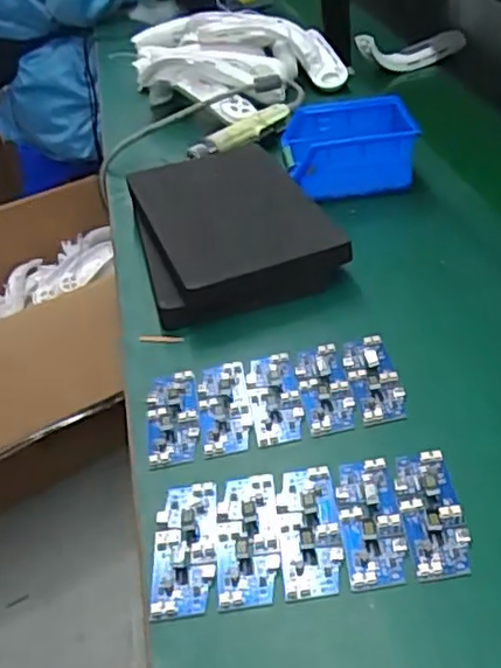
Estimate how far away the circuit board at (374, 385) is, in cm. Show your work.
Edge pixels: (364, 337), (392, 421)
True size ≈ 6.8 cm
Apparent size = √((392 − 364)² + (421 − 337)²) = 89 px
Focal length ≈ 700 px
Depth = focal length × true size ÷ apparent size = 700 × 6.8 ÷ 89 = 53.5 cm
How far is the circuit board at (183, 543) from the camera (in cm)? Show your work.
Edge pixels: (185, 485), (181, 617)
True size ≈ 8.1 cm
Apparent size = √((185 − 181)² + (617 − 485)²) = 132 px
Depth = focal length × true size ÷ apparent size = 700 × 8.1 ÷ 132 = 43.0 cm
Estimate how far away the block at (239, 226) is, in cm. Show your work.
Edge pixels: (152, 290), (351, 240)
True size ≈ 20.2 cm
Apparent size = √((351 − 152)² + (290 − 240)²) = 205 px
Depth = focal length × true size ÷ apparent size = 700 × 20.2 ÷ 205 = 69.0 cm
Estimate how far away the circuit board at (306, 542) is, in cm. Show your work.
Edge pixels: (302, 470), (316, 598)
True size ≈ 8.0 cm
Apparent size = √((316 − 302)² + (598 − 470)²) = 129 px
Depth = focal length × true size ÷ apparent size = 700 × 8.0 ÷ 129 = 43.4 cm
